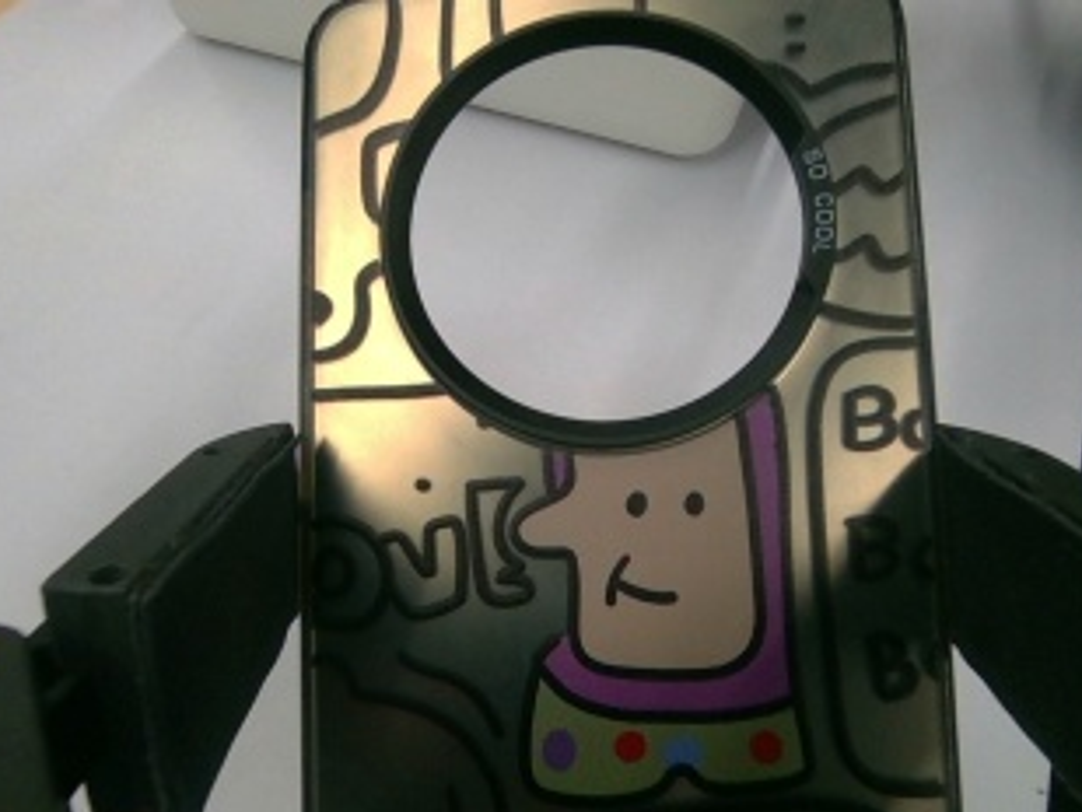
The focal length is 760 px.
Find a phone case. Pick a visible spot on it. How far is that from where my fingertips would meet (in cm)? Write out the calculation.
Where the fingertips would meet: at (594, 463), depth ≈ 11.2 cm
Phone case: at (625, 649), depth ≈ 8.0 cm
Ahead = object depth - fingertip depth = 8.0 - 11.2 = -3.2 cm
Right of the fingertips ≈ 0.0 cm
Down from the fingertips ≈ 1.8 cm
Straight-line distance = sqrt(ahead^2 + right^2 + down^2) = sqrt((-3.2)^2 + 0.0^2 + 1.8^2) = 3.7 cm
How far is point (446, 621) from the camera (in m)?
0.082
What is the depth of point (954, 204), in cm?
28.0
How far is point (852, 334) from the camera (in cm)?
8.2
